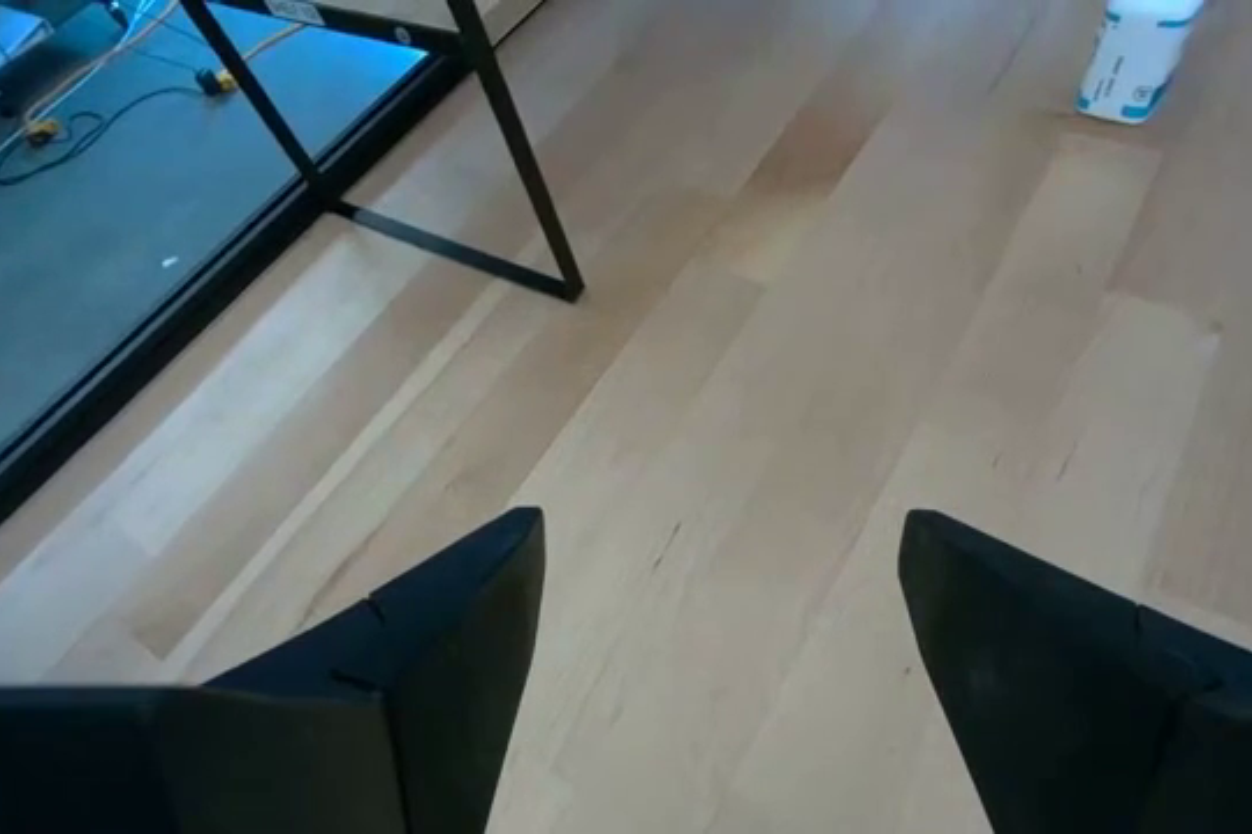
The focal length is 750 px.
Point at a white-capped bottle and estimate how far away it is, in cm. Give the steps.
Pixel: (1148, 35)
Edges: (1098, 41), (1175, 67)
Span in pixels = √((1175 − 1098)² + (67 − 41)²) = 81 px
Real span ≈ 3.8 cm
Distance from the camera = focal length × real span / span in pixels = 750 × 3.8 / 81 = 35.2 cm
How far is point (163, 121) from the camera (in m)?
2.258
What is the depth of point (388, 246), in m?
0.446
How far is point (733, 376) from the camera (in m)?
0.350
